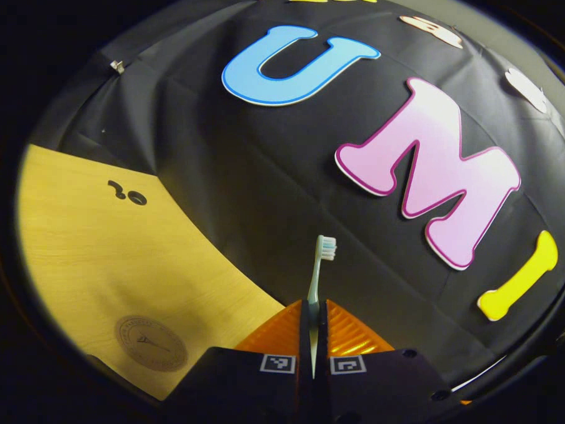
(1) Guess how far pixel (356, 252) is from the lens. Measure in centimeters. Format: JSON
Solution: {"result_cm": 33.2}
(2) Guess how far pixel (230, 252) is from the lens. Measure in centimeters. Format: JSON
Solution: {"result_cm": 42.5}
(3) Guess how far pixel (434, 82) is from the lens. Measure in centimeters. Format: JSON
Solution: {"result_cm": 24.8}
